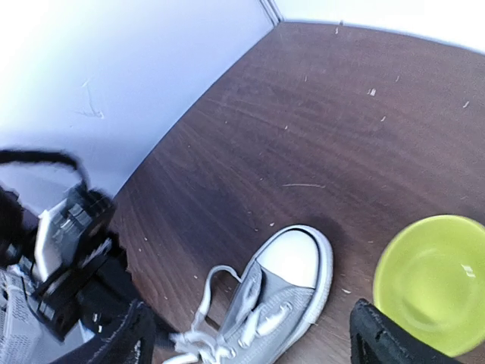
**Are my fingertips within 10 inches of the shoe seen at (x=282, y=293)? Return a boolean.**
True

**whats the distance to the green bowl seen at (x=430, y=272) from the gripper fingers
A rough figure will do.**
Approx. 8 inches.

